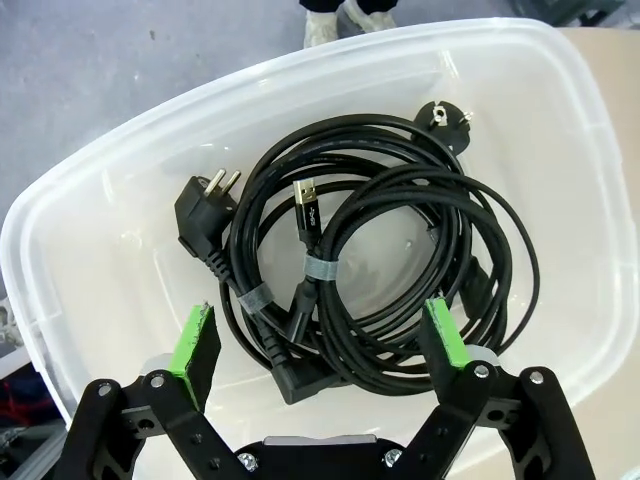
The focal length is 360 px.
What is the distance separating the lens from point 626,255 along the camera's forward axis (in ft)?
0.500

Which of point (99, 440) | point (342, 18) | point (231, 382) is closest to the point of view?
point (99, 440)

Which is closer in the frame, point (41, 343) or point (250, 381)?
point (41, 343)

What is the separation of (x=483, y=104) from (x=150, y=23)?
1.313 meters

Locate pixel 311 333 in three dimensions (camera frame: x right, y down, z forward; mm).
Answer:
(-5, 52, 210)

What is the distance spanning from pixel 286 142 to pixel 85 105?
1.296 m

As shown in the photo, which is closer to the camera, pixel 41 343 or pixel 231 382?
pixel 41 343

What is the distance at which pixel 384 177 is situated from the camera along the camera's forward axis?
0.194 metres

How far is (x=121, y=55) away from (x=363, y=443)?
1.431m

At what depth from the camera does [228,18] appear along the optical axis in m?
1.057

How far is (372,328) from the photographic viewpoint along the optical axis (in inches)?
8.87

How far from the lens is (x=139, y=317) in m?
0.239

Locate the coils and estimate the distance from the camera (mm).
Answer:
[349, 271], 247 mm

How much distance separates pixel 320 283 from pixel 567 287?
174 mm

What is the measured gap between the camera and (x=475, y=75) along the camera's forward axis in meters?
0.195

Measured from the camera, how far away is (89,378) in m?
0.173

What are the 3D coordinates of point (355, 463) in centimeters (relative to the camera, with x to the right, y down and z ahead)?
(0.8, 5.0, 7.3)

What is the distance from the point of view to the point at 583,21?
888mm
